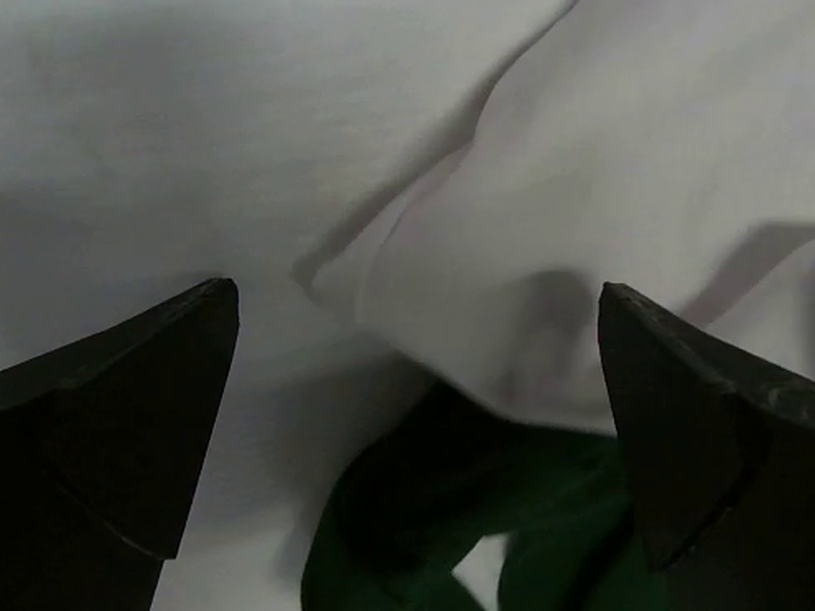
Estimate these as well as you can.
1. I'm aiming for the green cloth at [458, 476]: left or right from here?
Right
2. Camera distance of the green cloth at [458, 476]? Use centimeters. Roughly is fine.
17 cm
3. Find the left/right offset of the white cloth at [715, 144] relative to the tips of the gripper. Use centimeters. Roughly is fine.
Right by 8 cm
4. How far ahead, along the approach direction, is the white cloth at [715, 144] from the gripper fingers? Use centimeters. Roughly is fine.
4 cm
